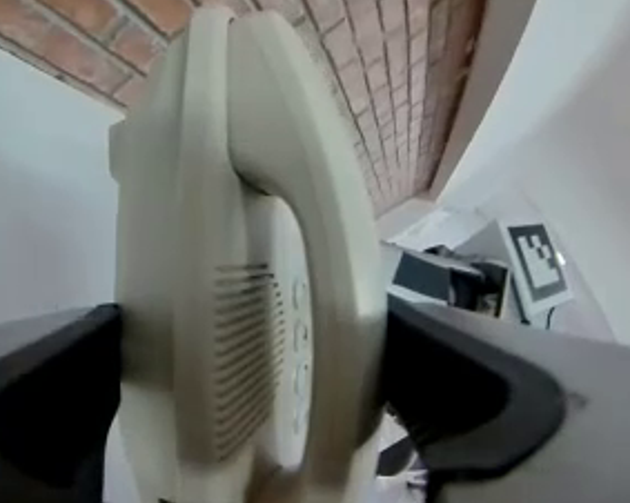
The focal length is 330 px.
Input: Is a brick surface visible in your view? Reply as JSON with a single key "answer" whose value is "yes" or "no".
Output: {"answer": "yes"}
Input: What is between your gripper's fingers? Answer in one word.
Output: Telephone
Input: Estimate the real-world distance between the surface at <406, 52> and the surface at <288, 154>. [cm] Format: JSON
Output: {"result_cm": 74.5}
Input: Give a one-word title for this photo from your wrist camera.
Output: Telephone
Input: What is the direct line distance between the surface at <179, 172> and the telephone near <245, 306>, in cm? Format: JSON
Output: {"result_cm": 4.1}
